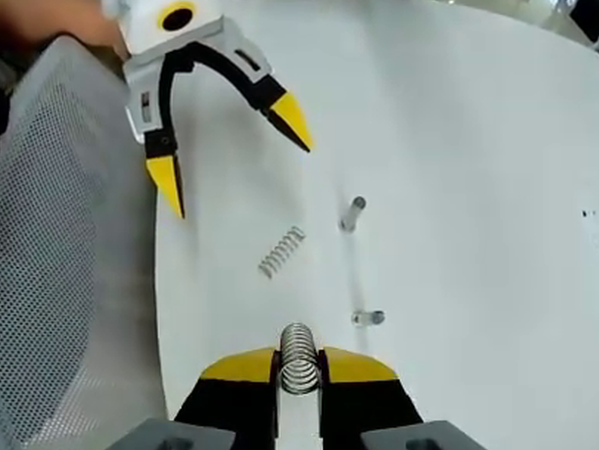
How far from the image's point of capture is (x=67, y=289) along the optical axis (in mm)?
228

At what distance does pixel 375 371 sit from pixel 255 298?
0.21 meters

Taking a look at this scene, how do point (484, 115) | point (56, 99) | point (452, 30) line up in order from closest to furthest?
point (56, 99) < point (484, 115) < point (452, 30)

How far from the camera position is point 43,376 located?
0.560ft

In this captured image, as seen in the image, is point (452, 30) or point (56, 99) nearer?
point (56, 99)

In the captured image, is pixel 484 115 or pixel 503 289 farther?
pixel 484 115

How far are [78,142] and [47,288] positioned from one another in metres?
0.15

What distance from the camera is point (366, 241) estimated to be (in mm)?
306

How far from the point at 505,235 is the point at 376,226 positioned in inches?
6.62

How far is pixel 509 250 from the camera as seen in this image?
30.9 centimetres

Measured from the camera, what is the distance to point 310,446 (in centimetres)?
23.6

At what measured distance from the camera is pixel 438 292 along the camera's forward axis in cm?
29.1

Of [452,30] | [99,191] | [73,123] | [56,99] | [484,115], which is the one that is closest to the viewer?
[56,99]

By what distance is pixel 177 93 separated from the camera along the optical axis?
0.36 metres

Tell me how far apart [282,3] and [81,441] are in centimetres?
65.0

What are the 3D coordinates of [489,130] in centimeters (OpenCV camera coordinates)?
(26.9, -13.0, 36.8)

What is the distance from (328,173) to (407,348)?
7.81 inches

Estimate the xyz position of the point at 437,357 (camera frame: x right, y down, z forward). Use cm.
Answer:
(13.7, 13.2, 26.8)

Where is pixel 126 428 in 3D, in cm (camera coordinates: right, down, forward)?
(-15.7, 19.0, 20.9)

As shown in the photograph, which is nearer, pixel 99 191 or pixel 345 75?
pixel 99 191

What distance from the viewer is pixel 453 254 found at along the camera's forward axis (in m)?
0.30

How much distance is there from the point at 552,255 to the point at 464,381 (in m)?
0.21

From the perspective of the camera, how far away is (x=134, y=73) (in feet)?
0.64
